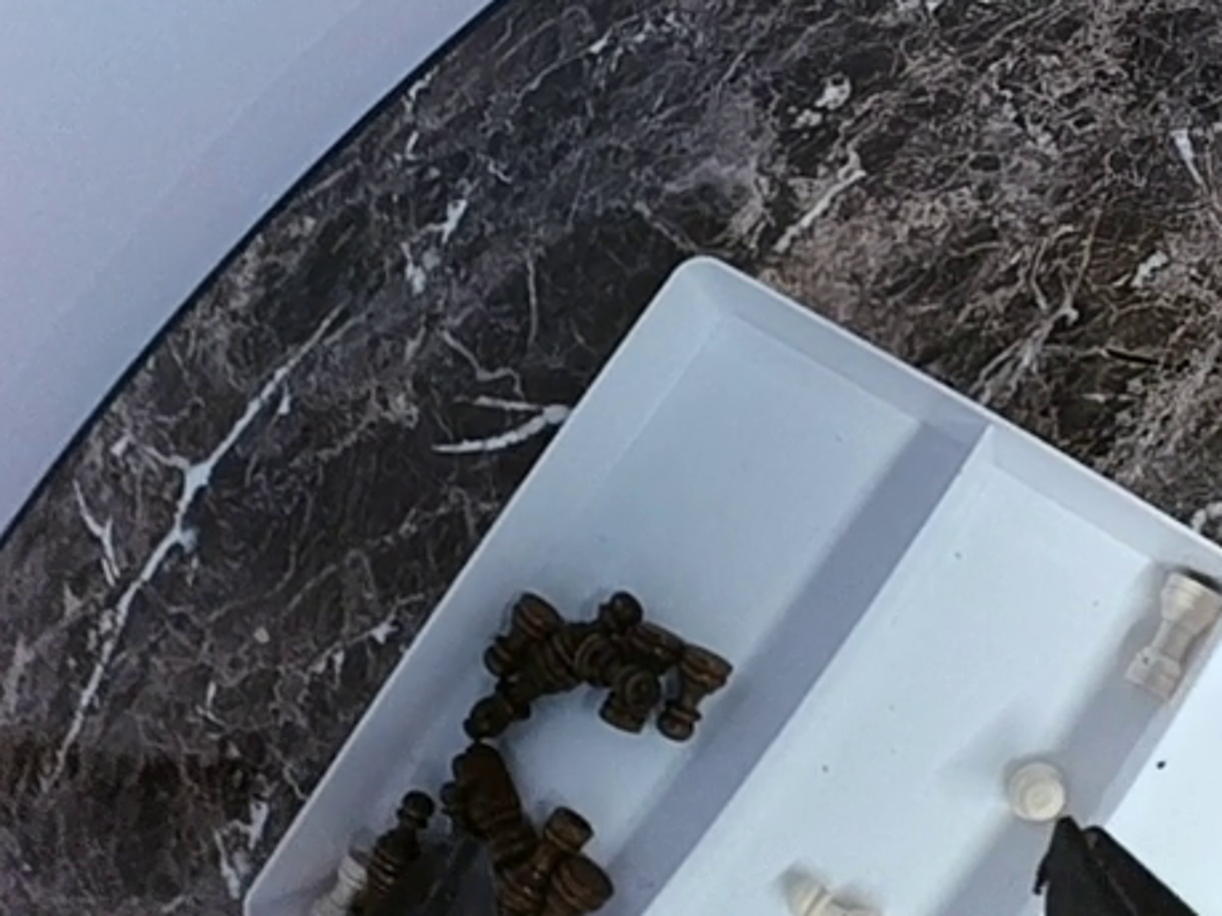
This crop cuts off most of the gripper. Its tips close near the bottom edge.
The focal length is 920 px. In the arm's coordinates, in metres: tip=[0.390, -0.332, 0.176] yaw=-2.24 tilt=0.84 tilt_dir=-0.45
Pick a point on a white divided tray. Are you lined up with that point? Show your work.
White divided tray: pixel (922, 587)
Where the gripper would land if it went straight down: (902, 810)
Offset right in the picture ~ 0.009 m
Offset up in the picture ~ 0.063 m
Picture right, in the arm's axes = (cos(yaw), sin(yaw)) = (cos(-2.24), sin(-2.24)) = (-0.620, -0.784)
Picture up, in the arm's axes = (-sin(yaw), cos(yaw)) = (0.784, -0.620)
Move = offset right * picture right + offset up * picture up = 0.009 * (-0.620, -0.784) + 0.063 * (0.784, -0.620) = (0.044, -0.046) m
Target = tip + move = (0.390, -0.332) + (0.044, -0.046) = (0.434, -0.378) m
Distance to move = sqrt(0.044**2 + (-0.046)**2) = 0.064 m
Lined up (within 0.02 m)? 0.064 >= 0.02, so no
